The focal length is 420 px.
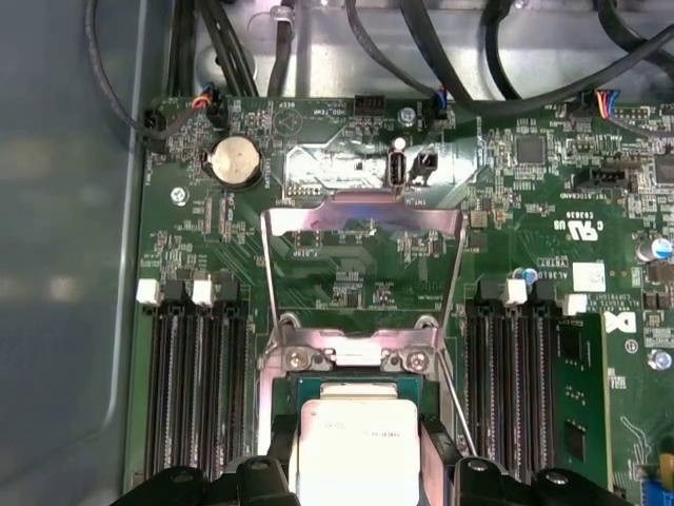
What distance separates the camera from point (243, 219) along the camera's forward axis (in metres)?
0.173

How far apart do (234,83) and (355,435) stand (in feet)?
0.517

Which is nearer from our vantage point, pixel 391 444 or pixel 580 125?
pixel 391 444

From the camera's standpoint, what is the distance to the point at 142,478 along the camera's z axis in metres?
0.160

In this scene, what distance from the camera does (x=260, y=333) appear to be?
16.7 cm

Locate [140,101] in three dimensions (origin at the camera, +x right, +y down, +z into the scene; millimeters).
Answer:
(-81, -65, 173)

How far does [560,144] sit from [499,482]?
0.138 metres

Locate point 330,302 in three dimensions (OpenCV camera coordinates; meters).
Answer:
(-0.002, 0.018, 0.168)

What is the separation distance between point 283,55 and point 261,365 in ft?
0.462

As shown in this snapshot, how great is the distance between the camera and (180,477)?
98 mm

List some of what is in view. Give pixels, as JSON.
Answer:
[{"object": "cpu cover", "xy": [358, 218]}]

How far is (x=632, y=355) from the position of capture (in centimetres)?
16.5

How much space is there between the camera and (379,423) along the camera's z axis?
0.500 feet

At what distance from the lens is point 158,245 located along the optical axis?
0.172 meters

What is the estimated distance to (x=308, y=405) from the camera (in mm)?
154

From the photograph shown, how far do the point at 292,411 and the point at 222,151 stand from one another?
0.350 ft
